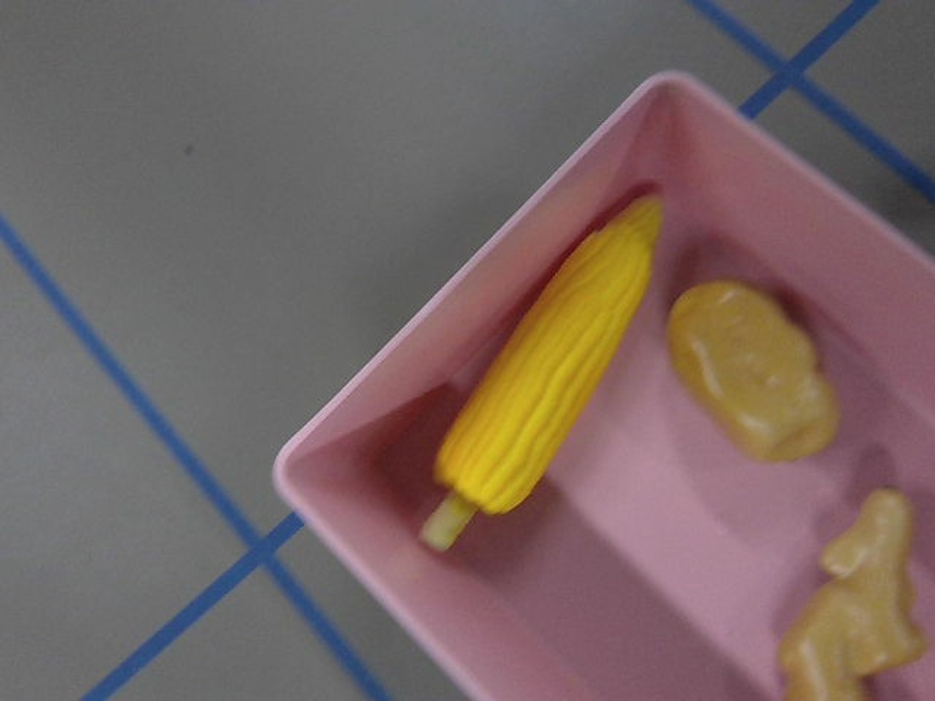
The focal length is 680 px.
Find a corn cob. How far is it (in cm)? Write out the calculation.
Position in the image: (531, 397)
Endpoints: (435, 546), (658, 198)
Size in the image = √((658 − 435)² + (546 − 198)²) = 413 px
True size ≈ 20.8 cm
Distance = focal length × true size / size in the image = 680 × 20.8 / 413 = 34.2 cm
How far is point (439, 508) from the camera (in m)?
0.334
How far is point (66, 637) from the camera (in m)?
0.391
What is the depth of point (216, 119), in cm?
42.0
